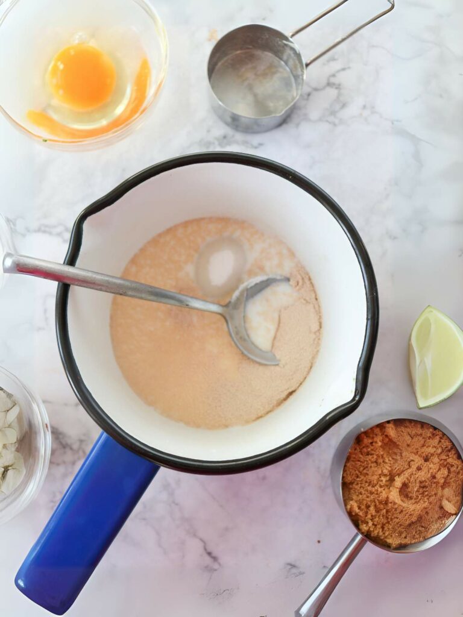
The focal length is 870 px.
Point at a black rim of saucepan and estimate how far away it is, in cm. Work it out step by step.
Pixel: (263, 455)
Opposite edges: (130, 447), (315, 186)
Size in the image = sqrt((315 - 130)^2 + (447 - 186)^2) = 320 px
Actual size ≈ 16.0 cm
Distance from the camera = focal length * actual size / size in the image = 870 * 16.0 / 320 = 43.5 cm
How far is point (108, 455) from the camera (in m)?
0.45
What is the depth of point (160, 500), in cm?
51.2
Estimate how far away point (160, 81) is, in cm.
51.9
